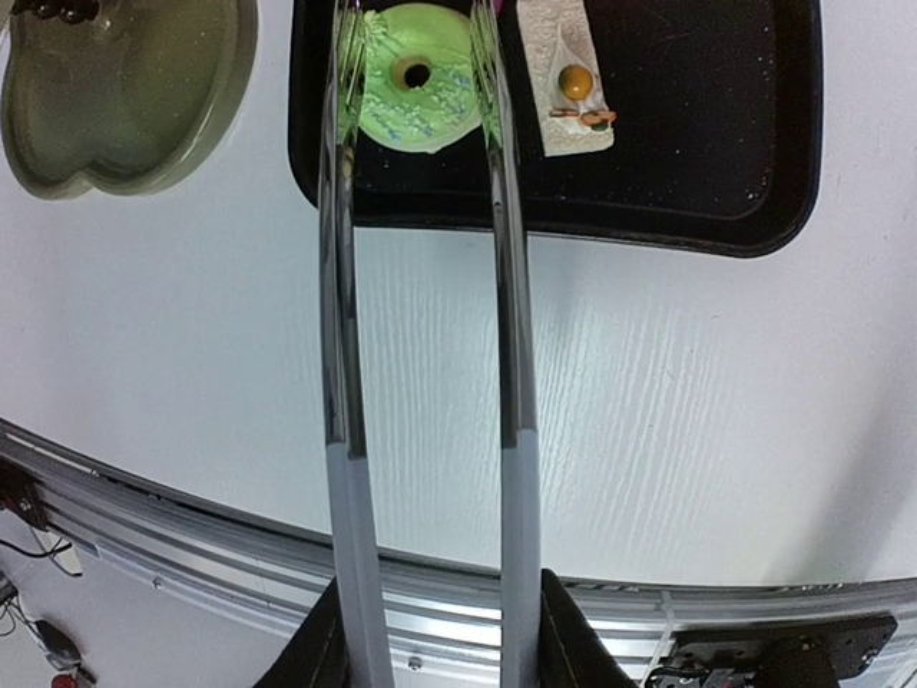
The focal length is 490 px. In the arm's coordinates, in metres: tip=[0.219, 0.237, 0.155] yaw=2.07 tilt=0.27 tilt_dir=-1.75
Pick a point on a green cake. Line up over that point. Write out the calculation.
Green cake: pixel (414, 75)
Where the gripper would land: (513, 358)
Offset right in the picture: about -0.040 m
Offset up in the picture: about 0.132 m
Picture right, in the arm's axes = (cos(yaw), sin(yaw)) = (cos(2.07), sin(2.07)) = (-0.479, 0.878)
Picture up, in the arm's axes = (-sin(yaw), cos(yaw)) = (-0.878, -0.479)
Move = offset right * picture right + offset up * picture up = -0.040 * (-0.479, 0.878) + 0.132 * (-0.878, -0.479) = (-0.097, -0.098) m
Goal = tip + move = (0.219, 0.237) + (-0.097, -0.098) = (0.122, 0.139) m
Distance to move = sqrt((-0.097)^2 + (-0.098)^2) = 0.138 m
Lined up already (within 0.02 m)? 0.138 >= 0.02, so no
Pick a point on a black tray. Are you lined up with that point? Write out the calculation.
Black tray: pixel (688, 217)
Where the gripper would land: (513, 358)
Offset right in the picture: about 0.081 m
Offset up in the picture: about 0.073 m
Picture right, in the arm's axes = (cos(yaw), sin(yaw)) = (cos(2.07), sin(2.07)) = (-0.479, 0.878)
Picture up, in the arm's axes = (-sin(yaw), cos(yaw)) = (-0.878, -0.479)
Move = offset right * picture right + offset up * picture up = 0.081 * (-0.479, 0.878) + 0.073 * (-0.878, -0.479) = (-0.103, 0.036) m
Goal = tip + move = (0.219, 0.237) + (-0.103, 0.036) = (0.116, 0.273) m
Distance to move = sqrt((-0.103)^2 + 0.036^2) = 0.109 m
Lined up (within 0.02 m)? 0.109 >= 0.02, so no
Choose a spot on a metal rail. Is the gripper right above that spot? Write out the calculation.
Metal rail: pixel (172, 516)
Where the gripper would land: (513, 358)
Offset right in the picture: about -0.262 m
Offset up in the picture: about -0.148 m
Picture right, in the arm's axes = (cos(yaw), sin(yaw)) = (cos(2.07), sin(2.07)) = (-0.479, 0.878)
Picture up, in the arm's axes = (-sin(yaw), cos(yaw)) = (-0.878, -0.479)
Move = offset right * picture right + offset up * picture up = -0.262 * (-0.479, 0.878) + (-0.148) * (-0.878, -0.479) = (0.255, -0.159) m
Goal = tip + move = (0.219, 0.237) + (0.255, -0.159) = (0.474, 0.078) m
Distance to move = sqrt(0.255^2 + (-0.159)^2) = 0.301 m
Lined up (within 0.02 m)? 0.301 >= 0.02, so no
